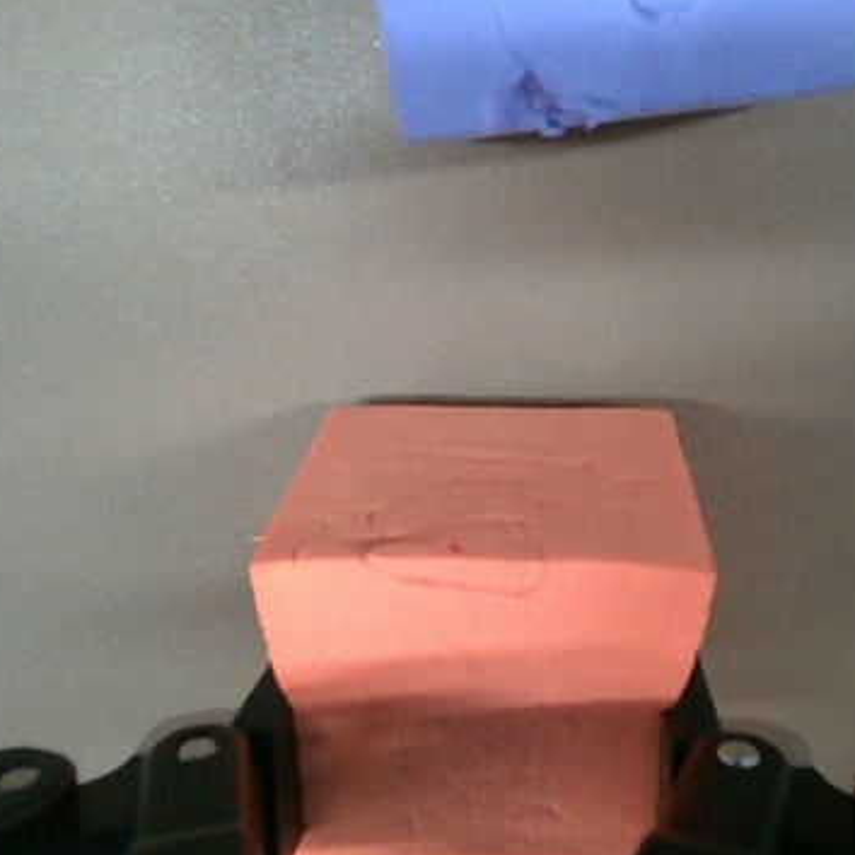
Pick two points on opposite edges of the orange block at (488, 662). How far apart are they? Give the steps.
True size ≈ 5.7 cm
Opposite edges: (270, 660), (690, 665)
Size in pixels = √((690 − 270)² + (665 − 660)²) = 420 px
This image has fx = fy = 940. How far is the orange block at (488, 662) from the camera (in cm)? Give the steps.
Depth = focal length × true size ÷ size in pixels = 940 × 5.7 ÷ 420 = 12.8 cm
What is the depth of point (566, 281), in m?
0.180
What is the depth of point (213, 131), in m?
0.173
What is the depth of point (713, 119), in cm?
17.2
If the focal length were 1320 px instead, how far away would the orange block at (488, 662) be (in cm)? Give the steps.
Depth = focal length × true size ÷ size in pixels = 1320 × 5.7 ÷ 420 = 17.9 cm
